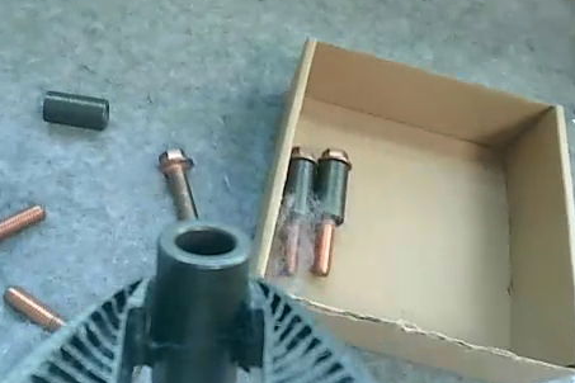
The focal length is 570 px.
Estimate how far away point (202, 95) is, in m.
0.358
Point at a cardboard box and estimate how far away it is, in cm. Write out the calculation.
Location: (455, 275)
Opposite edges: (403, 357), (476, 85)
Size in the image = sqrt((476 - 403)**2 + (357 - 85)**2) = 282 px
Actual size ~ 16.0 cm
Depth = focal length * actual size / size in the image = 570 * 16.0 / 282 = 32.3 cm
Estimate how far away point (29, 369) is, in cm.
9.3
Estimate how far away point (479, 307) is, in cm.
31.4
